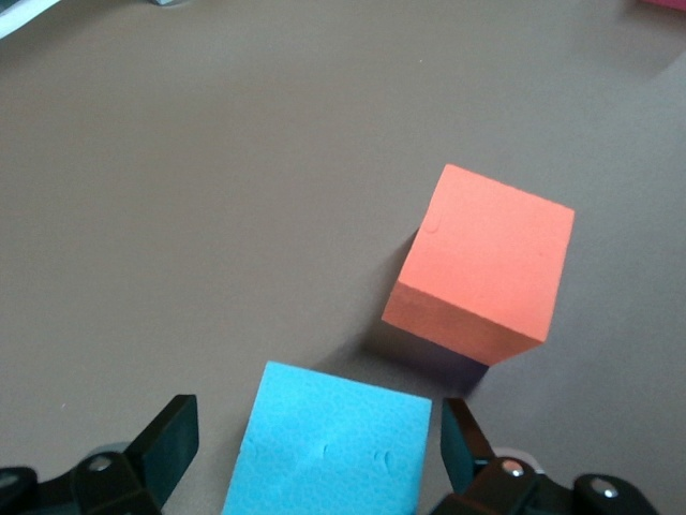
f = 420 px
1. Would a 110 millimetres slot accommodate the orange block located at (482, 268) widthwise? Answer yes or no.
Yes.
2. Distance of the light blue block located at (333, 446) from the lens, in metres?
Approx. 0.136 metres.
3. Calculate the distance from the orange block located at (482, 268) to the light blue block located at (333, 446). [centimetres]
Approx. 8.7 centimetres.
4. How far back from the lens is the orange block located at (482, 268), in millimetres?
Approx. 164 millimetres.
